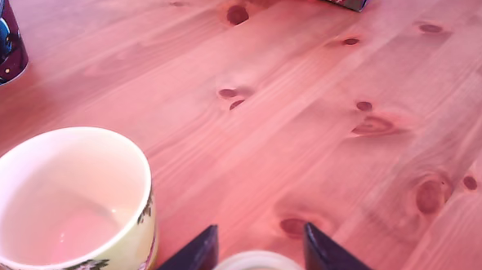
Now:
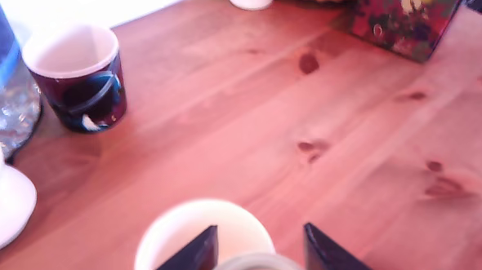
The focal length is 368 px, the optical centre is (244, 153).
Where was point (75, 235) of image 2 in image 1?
out of view
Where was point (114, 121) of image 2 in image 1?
[8, 73]
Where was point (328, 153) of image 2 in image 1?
[252, 99]
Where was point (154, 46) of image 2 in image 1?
[68, 2]
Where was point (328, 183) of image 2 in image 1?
[250, 127]
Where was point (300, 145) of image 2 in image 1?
[222, 92]
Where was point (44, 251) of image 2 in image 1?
out of view
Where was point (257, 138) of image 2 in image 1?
[175, 86]
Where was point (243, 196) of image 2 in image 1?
[153, 145]
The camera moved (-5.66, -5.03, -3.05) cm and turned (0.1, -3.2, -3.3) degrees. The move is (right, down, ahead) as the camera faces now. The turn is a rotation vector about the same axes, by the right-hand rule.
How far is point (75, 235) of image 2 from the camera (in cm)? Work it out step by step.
In image 1: out of view, so can't triangulate
Depth by eye ≈ 30.6 cm
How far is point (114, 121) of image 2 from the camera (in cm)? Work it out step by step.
In image 1: (8, 73)
Lens distortion: small
Corrected for the turn = (8, 73) rotated by (-0.1, 3.2, 3.3) degrees = (41, 64)
Disparity in x = 41 - 114 = -73 px
Pixels from centre = 41 - 244 = -203 px
Depth = (focal length * move right - pixels from centre * move ahead) / disparity = (368 * (-5.66) - (-203) * (-3.05)) / (-73) = (-2082.88 - 619.15) / (-73) = -2702.03 / (-73) = 37.0 cm
